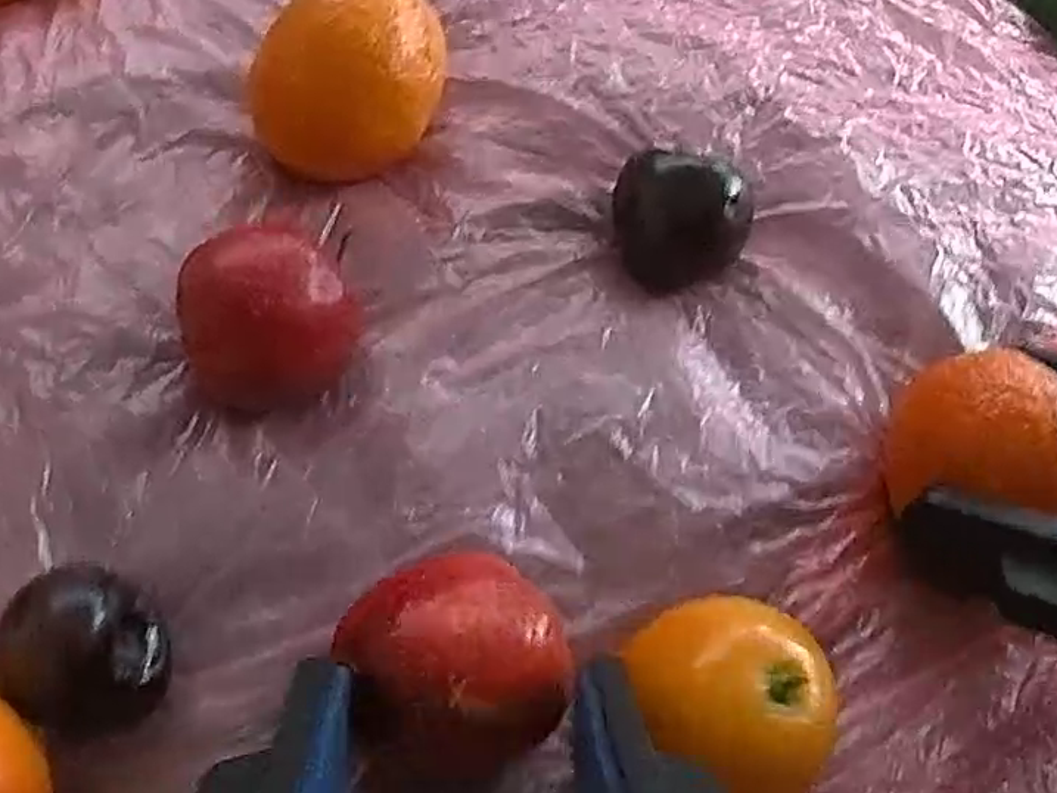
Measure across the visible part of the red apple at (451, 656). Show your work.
Physical size ≈ 3.1 cm
Edge pixels: (401, 569), (509, 758)
Size in pixels = sqrt((509 - 401)^2 + (758 - 569)^2) = 218 px
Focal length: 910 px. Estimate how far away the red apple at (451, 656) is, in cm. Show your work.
Depth = focal length * physical size / size in pixels = 910 * 3.1 / 218 = 12.9 cm
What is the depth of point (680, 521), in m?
0.147
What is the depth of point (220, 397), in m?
0.148
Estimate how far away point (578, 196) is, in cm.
17.8
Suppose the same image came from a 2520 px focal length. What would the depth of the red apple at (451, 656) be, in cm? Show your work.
Depth = focal length * physical size / size in pixels = 2520 * 3.1 / 218 = 35.8 cm
